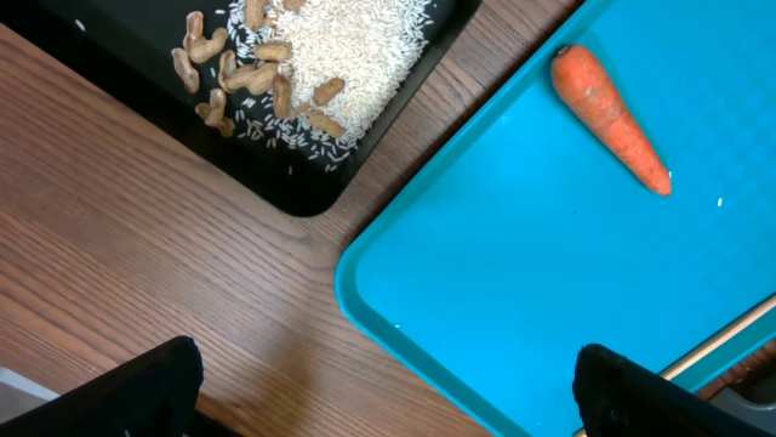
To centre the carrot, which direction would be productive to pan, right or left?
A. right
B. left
A. right

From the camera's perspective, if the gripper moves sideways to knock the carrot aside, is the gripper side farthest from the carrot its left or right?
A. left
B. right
A. left

